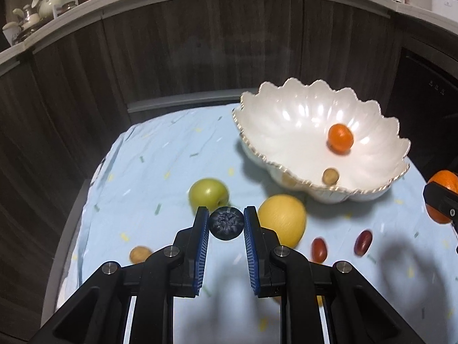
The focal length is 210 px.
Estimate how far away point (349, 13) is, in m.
0.434
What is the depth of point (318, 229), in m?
0.221
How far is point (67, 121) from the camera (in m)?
0.639
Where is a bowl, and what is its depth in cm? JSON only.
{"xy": [295, 120], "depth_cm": 37.5}
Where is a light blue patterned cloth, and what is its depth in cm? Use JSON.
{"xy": [154, 166], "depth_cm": 31.5}
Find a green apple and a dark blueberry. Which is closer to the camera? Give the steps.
Green apple: pixel (209, 193), depth ≈ 22.4 cm
Dark blueberry: pixel (226, 222), depth ≈ 10.7 cm
Compare the depths: 10.7 < 22.4
Closer to the camera: dark blueberry
